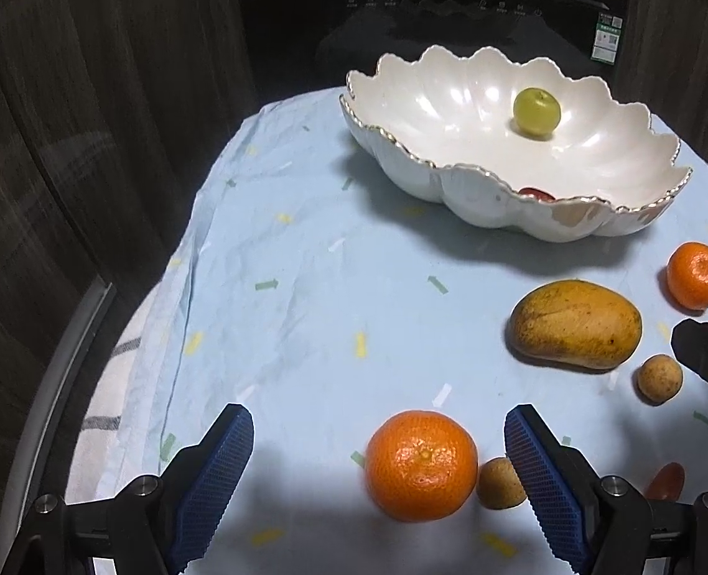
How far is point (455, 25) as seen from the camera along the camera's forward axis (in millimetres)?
449

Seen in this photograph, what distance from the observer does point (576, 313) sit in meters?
0.163

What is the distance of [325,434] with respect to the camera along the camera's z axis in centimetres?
16.6

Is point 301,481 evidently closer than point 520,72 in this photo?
Yes

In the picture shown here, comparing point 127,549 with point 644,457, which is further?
point 644,457

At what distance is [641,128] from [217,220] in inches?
14.78

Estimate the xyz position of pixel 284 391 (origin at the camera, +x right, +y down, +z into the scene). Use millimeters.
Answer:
(-35, 51, 181)

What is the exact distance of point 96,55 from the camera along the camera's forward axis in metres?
0.266

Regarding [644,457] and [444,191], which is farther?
[444,191]

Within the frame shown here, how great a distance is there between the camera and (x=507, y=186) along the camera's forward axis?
175mm

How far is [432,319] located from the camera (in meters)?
0.204

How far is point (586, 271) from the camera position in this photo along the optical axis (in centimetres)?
21.8

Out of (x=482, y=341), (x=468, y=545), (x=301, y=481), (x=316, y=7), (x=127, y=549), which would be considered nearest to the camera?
(x=127, y=549)

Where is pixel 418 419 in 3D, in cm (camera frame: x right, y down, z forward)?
(2.4, 5.0, 13.8)

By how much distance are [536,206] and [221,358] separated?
0.185 meters

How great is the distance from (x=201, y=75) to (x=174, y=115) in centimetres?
9.8

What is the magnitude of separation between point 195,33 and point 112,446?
0.534m

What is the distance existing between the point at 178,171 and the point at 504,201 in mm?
433

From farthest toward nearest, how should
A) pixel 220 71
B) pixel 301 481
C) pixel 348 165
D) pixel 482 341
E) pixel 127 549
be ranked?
1. pixel 220 71
2. pixel 348 165
3. pixel 482 341
4. pixel 301 481
5. pixel 127 549

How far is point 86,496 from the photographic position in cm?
13.7

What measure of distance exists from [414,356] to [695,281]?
191mm

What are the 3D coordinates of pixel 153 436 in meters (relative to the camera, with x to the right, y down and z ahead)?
(-0.103, 0.074, 0.165)

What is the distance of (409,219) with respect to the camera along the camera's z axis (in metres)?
0.260
